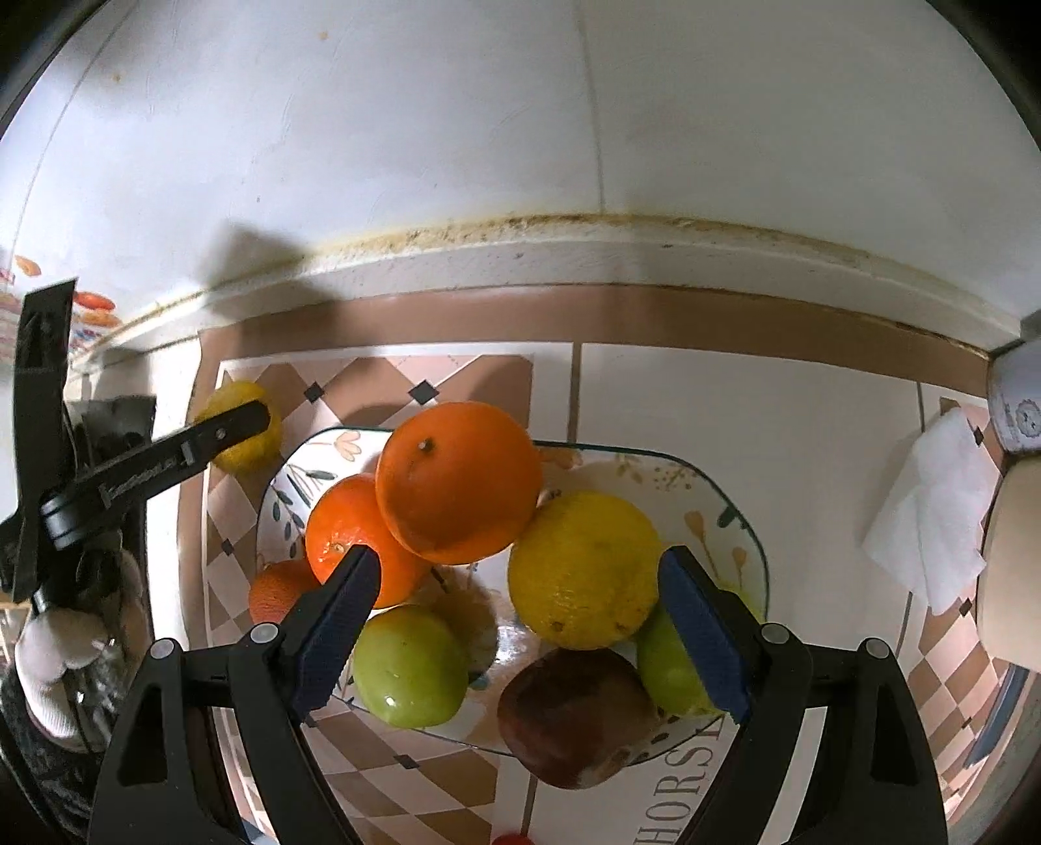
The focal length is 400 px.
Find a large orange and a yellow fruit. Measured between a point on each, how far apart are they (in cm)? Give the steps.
Large orange: pixel (457, 473), depth ~ 13.1 cm
Yellow fruit: pixel (583, 564), depth ~ 12.8 cm
Difference across the image ~ 5.2 cm
Depth difference = 13.1 - 12.8 = 0.3 cm
Distance = sqrt(difference across the image**2 + depth difference**2) = sqrt(5.2**2 + 0.3**2) = 5.2 cm
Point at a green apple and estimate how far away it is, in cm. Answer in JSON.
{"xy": [410, 664], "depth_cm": 14.9}
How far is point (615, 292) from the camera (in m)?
0.205
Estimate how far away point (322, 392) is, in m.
0.241
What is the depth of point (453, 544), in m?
0.134
